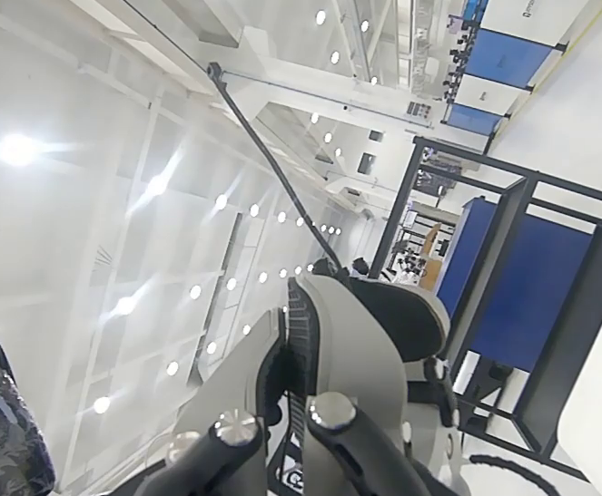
**Question:** How far does the camera sit from the surface at <311, 46>? (in m)
**Answer:** I'd estimate 6.36 m.

**Question:** Determine the distance from the surface at <7, 483> to the surface at <311, 46>. (in m)
**Answer:** Roughly 6.69 m.

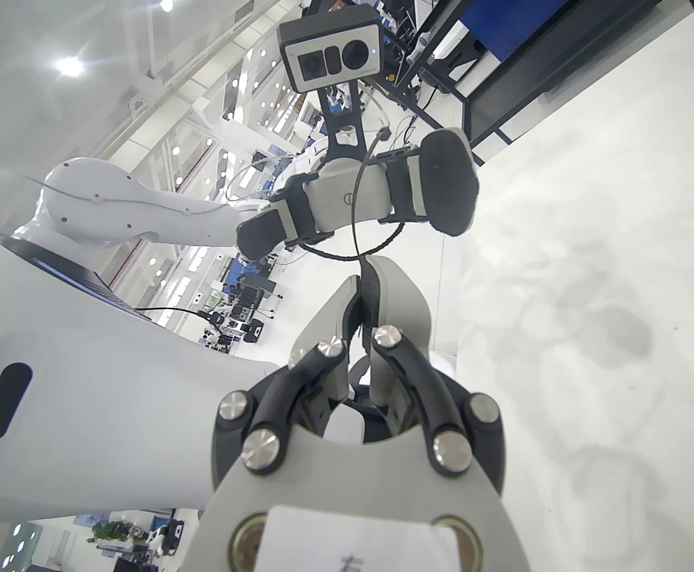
**Question:** How far does the camera sit from the surface at <134, 12>? (in m)
**Answer:** I'd estimate 2.93 m.

**Question:** Determine the distance from the surface at <559, 478> to the surface at <507, 70>. (in m)
**Answer:** Roughly 1.15 m.

